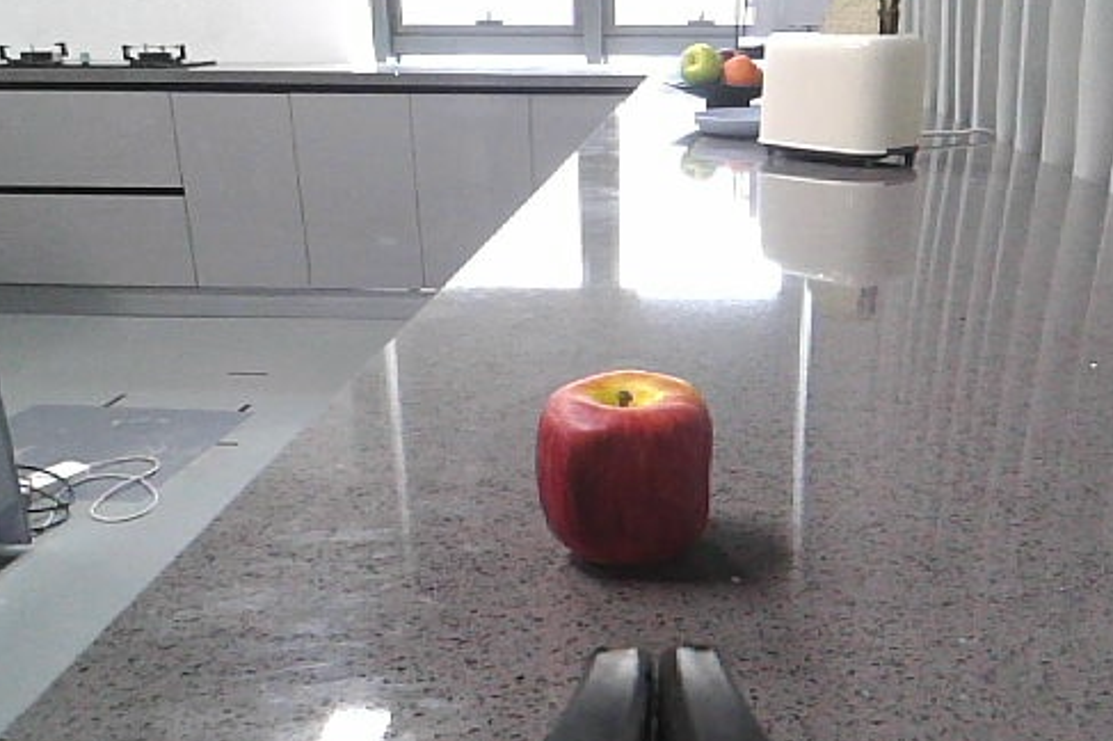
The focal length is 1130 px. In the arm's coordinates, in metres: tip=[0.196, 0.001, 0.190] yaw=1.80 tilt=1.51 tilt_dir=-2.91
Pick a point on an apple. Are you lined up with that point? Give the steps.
Apple: pixel (625, 437)
Where the gripper would land, going straight down: below the image
Error right in the image ≈ -0.011 m
Error up in the image ≈ 0.267 m
Image right, in the arm's axes = (cos(yaw), sin(yaw)) = (cos(1.80), sin(1.80)) = (-0.227, 0.974)
Image up, in the arm's axes = (-sin(yaw), cos(yaw)) = (-0.974, -0.227)
Move = error right × image right + error up × image up = -0.011 × (-0.227, 0.974) + 0.267 × (-0.974, -0.227) = (-0.258, -0.071) m
New position = tip + move = (0.196, 0.001) + (-0.258, -0.071) = (-0.062, -0.070) m
Length of the move = √((-0.258)² + (-0.071)²) = 0.268 m
Lined up (within 0.02 m)? 0.268 ≥ 0.02, so no
